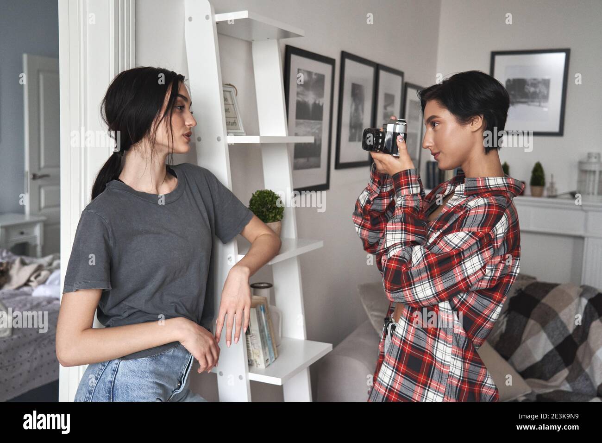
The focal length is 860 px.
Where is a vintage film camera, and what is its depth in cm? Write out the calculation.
Location: (385, 137)
Edges: (361, 146), (407, 128)
Size in the image = sqrt((407 - 361)**2 + (146 - 128)**2) = 49 px
Actual size ~ 12.8 cm
Distance from the camera = focal length * actual size / size in the image = 860 * 12.8 / 49 = 224.7 cm
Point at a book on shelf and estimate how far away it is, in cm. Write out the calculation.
Location: (260, 334)
Edges: (258, 296), (262, 368)
Size in the image = sqrt((262 - 258)**2 + (368 - 296)**2) = 72 px
Actual size ~ 20.2 cm
Distance from the camera = focal length * actual size / size in the image = 860 * 20.2 / 72 = 241.3 cm
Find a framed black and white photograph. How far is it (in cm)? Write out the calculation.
Location: (309, 116)
Edges: (307, 50), (313, 189)
Size in the image = sqrt((313 - 307)**2 + (189 - 50)**2) = 139 px
Actual size ~ 51.1 cm
Distance from the camera = focal length * actual size / size in the image = 860 * 51.1 / 139 = 316.2 cm
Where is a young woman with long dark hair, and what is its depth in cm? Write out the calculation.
Location: (153, 255)
Edges: (143, 400), (165, 69)
Size in the image = sqrt((165 - 143)**2 + (400 - 69)**2) = 332 px
Actual size ~ 77.9 cm
Distance from the camera = focal length * actual size / size in the image = 860 * 77.9 / 332 = 201.8 cm
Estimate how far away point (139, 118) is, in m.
2.004
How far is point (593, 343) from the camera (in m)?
3.170
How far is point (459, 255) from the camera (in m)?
2.102
